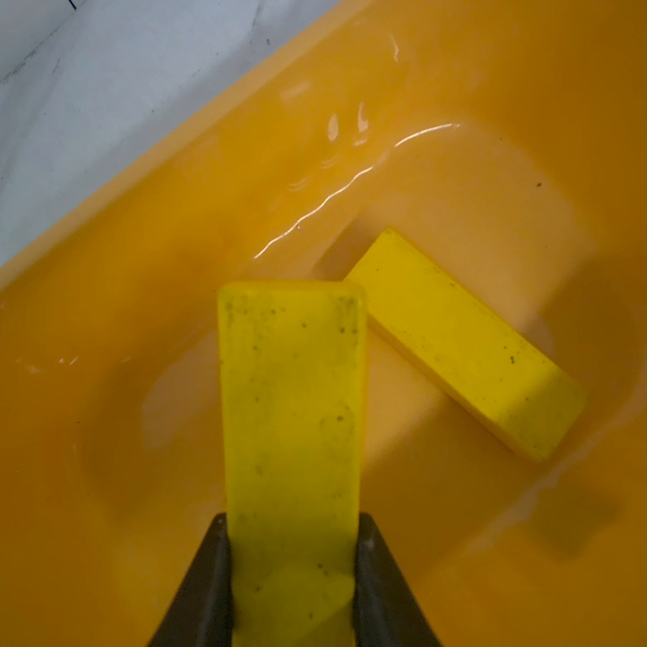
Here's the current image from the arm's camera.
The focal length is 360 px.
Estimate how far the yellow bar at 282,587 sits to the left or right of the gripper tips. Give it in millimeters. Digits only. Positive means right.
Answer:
-1
